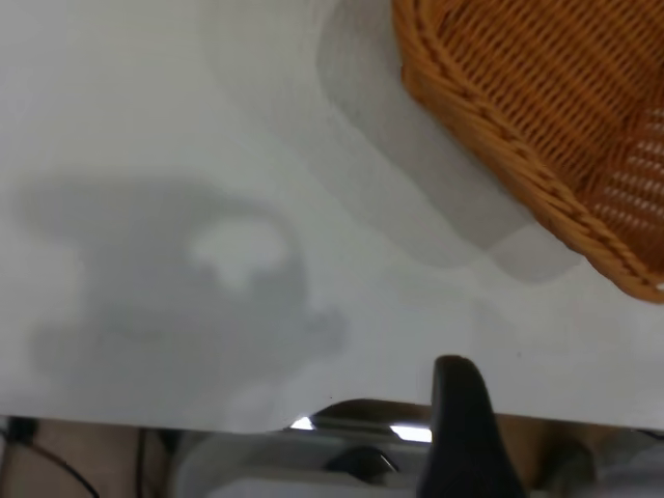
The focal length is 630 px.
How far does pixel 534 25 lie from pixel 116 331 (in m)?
0.279

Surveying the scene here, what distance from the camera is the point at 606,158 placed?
0.374 metres

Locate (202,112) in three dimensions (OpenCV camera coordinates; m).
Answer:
(-0.069, -0.073, 0.321)

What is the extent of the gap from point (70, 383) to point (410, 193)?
0.200m

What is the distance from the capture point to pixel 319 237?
34.0cm

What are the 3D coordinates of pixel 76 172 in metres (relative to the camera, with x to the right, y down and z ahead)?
(-0.125, -0.040, 0.305)

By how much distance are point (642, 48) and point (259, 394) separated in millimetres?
298

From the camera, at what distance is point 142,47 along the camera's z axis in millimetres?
312

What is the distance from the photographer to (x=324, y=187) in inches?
13.37

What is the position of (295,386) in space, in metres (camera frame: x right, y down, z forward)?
(-0.024, 0.069, 0.339)

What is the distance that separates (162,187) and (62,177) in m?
0.045

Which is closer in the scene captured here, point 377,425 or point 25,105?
point 25,105

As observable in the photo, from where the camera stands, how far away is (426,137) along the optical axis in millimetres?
355

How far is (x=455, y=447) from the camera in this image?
3.68 inches

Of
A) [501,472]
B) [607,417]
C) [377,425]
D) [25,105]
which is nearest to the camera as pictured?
[501,472]

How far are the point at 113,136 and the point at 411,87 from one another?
0.153 m

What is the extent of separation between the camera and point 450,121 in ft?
1.086

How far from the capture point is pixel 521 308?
37.7 centimetres

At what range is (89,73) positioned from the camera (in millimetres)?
306

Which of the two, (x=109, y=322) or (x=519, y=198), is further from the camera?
(x=519, y=198)

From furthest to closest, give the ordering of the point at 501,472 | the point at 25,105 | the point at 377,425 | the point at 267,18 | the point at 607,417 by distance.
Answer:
the point at 607,417 → the point at 377,425 → the point at 267,18 → the point at 25,105 → the point at 501,472

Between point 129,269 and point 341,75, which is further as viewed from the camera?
point 341,75

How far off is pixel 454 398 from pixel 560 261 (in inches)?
11.78
